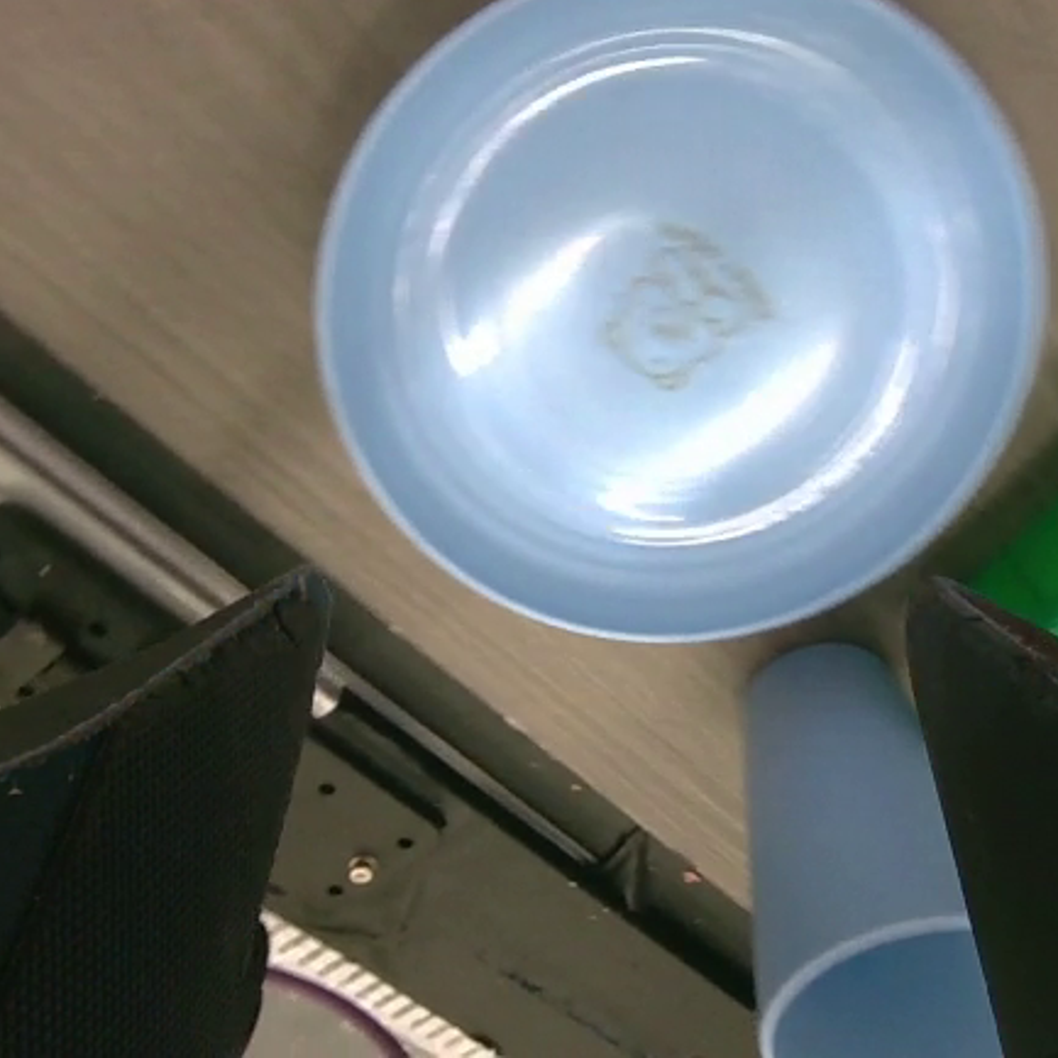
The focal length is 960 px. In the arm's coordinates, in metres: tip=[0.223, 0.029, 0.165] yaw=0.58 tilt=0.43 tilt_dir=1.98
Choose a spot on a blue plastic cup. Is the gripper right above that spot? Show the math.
Blue plastic cup: at (822, 937)
Going straight down, the gripper lands at: (591, 311)
Gap right in the image ≈ 0.052 m
Gap up in the image ≈ -0.129 m
Image right, in the arm's axes = (cos(yaw), sin(yaw)) = (cos(0.58), sin(0.58)) = (0.836, 0.548)
Image up, in the arm's axes = (-sin(yaw), cos(yaw)) = (-0.548, 0.836)
Move = gap right · image right + gap up · image up = 0.052 · (0.836, 0.548) + (-0.129) · (-0.548, 0.836) = (0.114, -0.079) m
New position = tip + move = (0.223, 0.029) + (0.114, -0.079) = (0.337, -0.050) m
Length of the move = √(0.114² + (-0.079)²) = 0.139 m
Lined up (within 0.02 m)? 0.139 ≥ 0.02, so no
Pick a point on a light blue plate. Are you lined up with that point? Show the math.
Light blue plate: at (685, 274)
Going straight down, the gripper lands at: (591, 311)
Gap right in the image ≈ 0.027 m
Gap up in the image ≈ 0.011 m
Image right, in the arm's axes = (cos(yaw), sin(yaw)) = (cos(0.58), sin(0.58)) = (0.836, 0.548)
Image up, in the arm's axes = (-sin(yaw), cos(yaw)) = (-0.548, 0.836)
Move = gap right · image right + gap up · image up = 0.027 · (0.836, 0.548) + 0.011 · (-0.548, 0.836) = (0.017, 0.024) m
New position = tip + move = (0.223, 0.029) + (0.017, 0.024) = (0.240, 0.053) m
Length of the move = √(0.017² + 0.024²) = 0.029 m
Lined up (within 0.02 m)? 0.029 ≥ 0.02, so no
